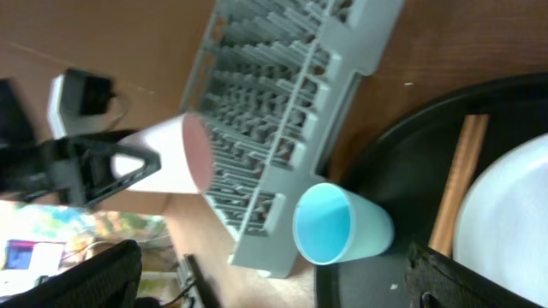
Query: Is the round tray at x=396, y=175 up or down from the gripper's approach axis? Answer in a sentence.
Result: In gripper coordinates, the vertical direction toward the round tray at x=396, y=175 is down.
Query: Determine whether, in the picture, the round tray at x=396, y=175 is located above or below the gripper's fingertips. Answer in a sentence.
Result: The round tray at x=396, y=175 appears above the gripper's fingertips in the picture.
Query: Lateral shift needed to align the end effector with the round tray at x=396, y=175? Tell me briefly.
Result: 138 mm to the right or so.
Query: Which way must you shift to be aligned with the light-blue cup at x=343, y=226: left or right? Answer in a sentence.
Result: The answer is right.
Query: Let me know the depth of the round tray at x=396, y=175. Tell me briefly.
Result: Approximately 308 mm.
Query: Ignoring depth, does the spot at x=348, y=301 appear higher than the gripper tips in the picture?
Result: No.
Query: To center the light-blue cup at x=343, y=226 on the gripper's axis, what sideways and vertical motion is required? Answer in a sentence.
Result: It's 78 mm to the right and 129 mm down in the gripper's frame.
